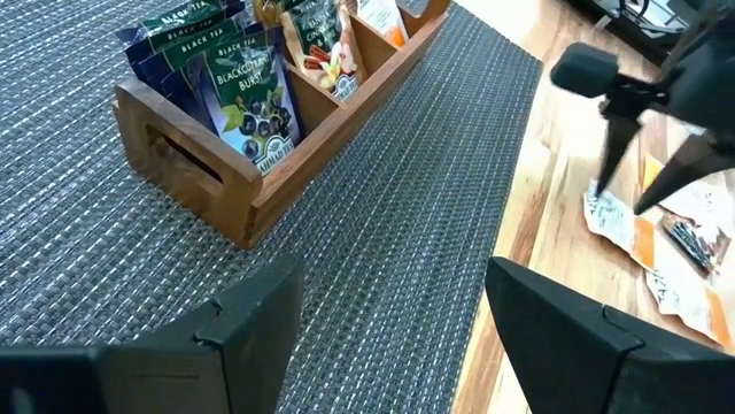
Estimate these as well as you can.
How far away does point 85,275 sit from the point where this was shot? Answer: around 0.167 m
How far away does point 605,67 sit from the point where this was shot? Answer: around 0.260 m
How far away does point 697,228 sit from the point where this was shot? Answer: around 0.367 m
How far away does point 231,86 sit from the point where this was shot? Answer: around 0.180 m
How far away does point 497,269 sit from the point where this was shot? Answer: around 0.100 m
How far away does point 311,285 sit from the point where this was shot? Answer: around 0.203 m
